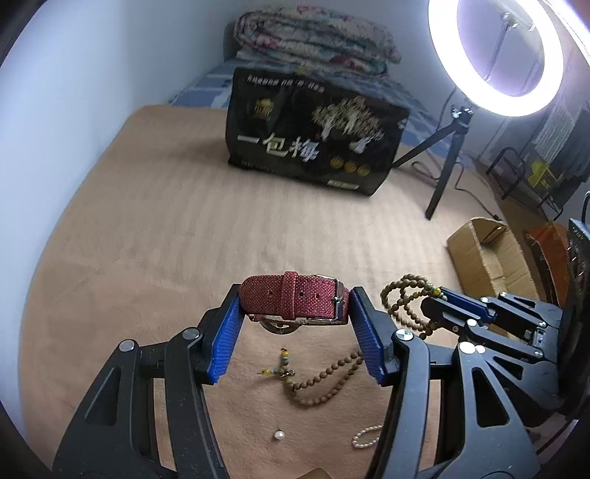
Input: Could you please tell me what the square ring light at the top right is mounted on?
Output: The light is round; it's on a black tripod.
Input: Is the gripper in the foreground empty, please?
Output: No, it isn't.
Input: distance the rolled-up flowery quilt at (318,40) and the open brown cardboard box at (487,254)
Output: Approximately 97.4 cm.
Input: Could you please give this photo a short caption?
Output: Robot gripper holding a red strap
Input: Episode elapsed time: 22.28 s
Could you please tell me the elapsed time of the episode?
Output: 22.28 s
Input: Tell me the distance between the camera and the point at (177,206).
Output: 25.9 cm.
